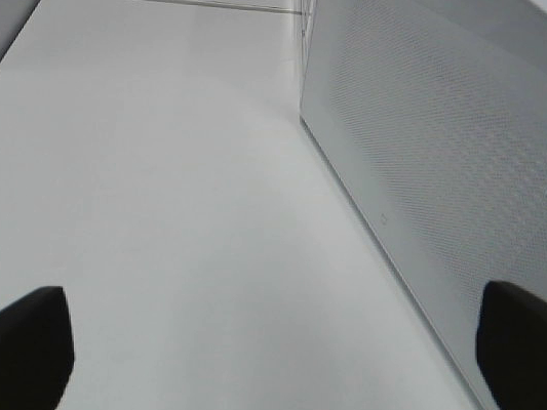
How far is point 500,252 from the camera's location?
0.300m

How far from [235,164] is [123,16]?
1.047 feet

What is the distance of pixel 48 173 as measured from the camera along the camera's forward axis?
481mm

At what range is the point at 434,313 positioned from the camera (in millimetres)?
388

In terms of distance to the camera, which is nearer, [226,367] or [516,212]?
[516,212]

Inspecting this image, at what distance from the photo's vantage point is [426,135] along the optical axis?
34.3 centimetres

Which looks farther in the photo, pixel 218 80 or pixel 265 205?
pixel 218 80

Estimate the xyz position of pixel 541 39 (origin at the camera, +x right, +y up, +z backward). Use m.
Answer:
(0.127, 0.079, -0.239)

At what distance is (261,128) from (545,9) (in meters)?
0.337

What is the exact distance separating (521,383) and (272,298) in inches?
12.08

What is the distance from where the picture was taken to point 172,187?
0.478m

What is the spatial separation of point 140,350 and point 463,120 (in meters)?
0.271

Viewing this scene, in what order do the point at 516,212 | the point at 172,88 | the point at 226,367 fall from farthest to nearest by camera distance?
the point at 172,88 → the point at 226,367 → the point at 516,212

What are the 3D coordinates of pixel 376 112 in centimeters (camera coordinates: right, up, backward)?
(8.1, 7.4, -39.9)

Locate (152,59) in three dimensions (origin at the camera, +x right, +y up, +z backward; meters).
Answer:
(-0.147, 0.177, -0.615)

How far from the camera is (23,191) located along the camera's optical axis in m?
0.465

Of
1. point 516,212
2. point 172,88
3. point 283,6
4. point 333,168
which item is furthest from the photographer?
point 283,6

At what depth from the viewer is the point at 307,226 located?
455 mm

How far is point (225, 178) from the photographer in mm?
489

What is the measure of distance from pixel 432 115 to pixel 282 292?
180mm

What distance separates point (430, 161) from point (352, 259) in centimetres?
12.4

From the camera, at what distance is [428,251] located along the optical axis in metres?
0.374
